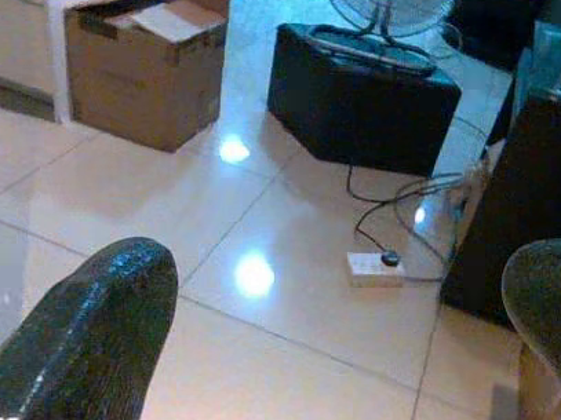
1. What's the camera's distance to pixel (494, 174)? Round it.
About 96 centimeters from the camera.
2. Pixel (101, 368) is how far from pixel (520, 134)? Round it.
Best guess: 95 centimeters.
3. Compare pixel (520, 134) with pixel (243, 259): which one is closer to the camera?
Pixel (520, 134).
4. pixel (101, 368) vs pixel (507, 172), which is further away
Pixel (507, 172) is more distant.
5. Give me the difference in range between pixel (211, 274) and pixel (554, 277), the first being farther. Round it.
About 108 centimeters.
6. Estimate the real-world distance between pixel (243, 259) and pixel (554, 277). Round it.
About 114 centimeters apart.
